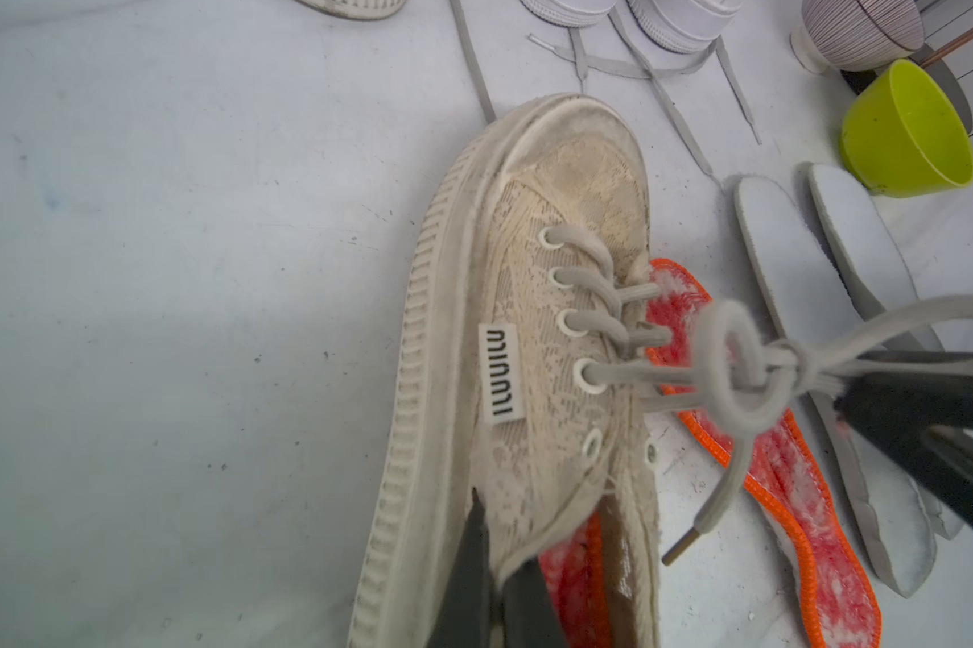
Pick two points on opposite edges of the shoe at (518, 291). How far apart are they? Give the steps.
Physical size ≈ 13.8 cm
Edges: (505, 580), (527, 103)
Size in the image = sqrt((527 - 505)^2 + (580 - 103)^2) = 478 px
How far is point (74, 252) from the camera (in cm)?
13.1
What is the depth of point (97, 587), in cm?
11.5
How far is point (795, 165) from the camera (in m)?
0.317
